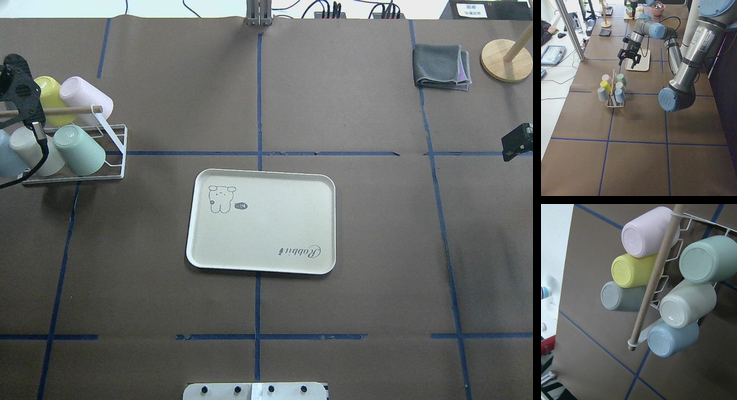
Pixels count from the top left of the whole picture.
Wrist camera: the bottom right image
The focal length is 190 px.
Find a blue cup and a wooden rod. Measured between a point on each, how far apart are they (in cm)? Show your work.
Blue cup: at (672, 339), depth ≈ 31.3 cm
Wooden rod: at (655, 282), depth ≈ 28.7 cm
Gap across the image ≈ 9.6 cm
Depth gap = 31.3 − 28.7 = 2.6 cm
Total distance = √(gap across the image² + depth gap²) = √(9.6² + 2.6²) = 9.9 cm
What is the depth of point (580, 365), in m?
0.789
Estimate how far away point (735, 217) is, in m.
0.356
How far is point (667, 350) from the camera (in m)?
0.318
